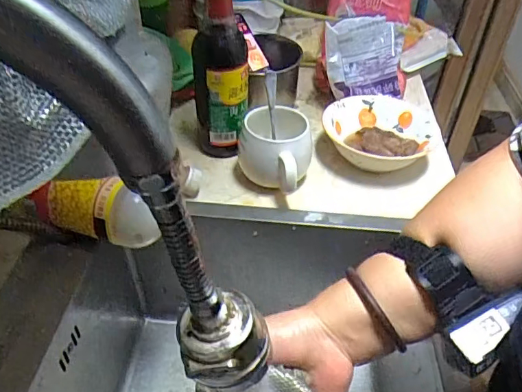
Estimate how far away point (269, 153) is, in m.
0.540
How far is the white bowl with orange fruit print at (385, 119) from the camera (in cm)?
64.3
